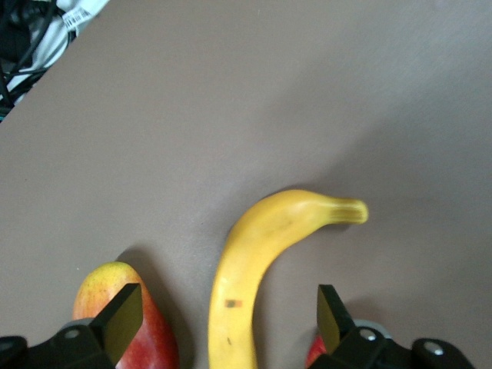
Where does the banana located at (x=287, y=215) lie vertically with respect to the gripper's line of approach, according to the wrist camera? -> up: 41 millimetres
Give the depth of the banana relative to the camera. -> ~198 millimetres
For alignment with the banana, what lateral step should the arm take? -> right: 36 millimetres
